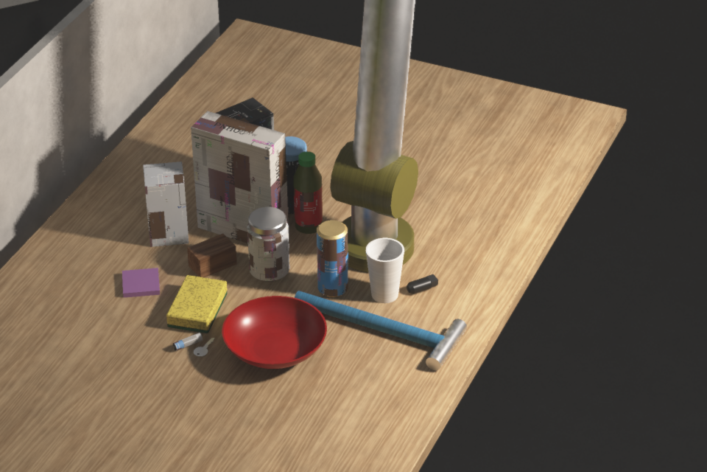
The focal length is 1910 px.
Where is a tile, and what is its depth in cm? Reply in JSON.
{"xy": [141, 282], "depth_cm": 334.2}
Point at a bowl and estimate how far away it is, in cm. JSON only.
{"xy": [274, 331], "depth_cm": 324.4}
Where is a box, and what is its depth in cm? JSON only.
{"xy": [166, 203], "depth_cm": 338.3}
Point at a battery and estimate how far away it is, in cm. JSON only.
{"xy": [187, 341], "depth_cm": 321.3}
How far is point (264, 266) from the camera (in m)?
3.330
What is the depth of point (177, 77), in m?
3.980
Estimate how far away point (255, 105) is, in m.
3.472
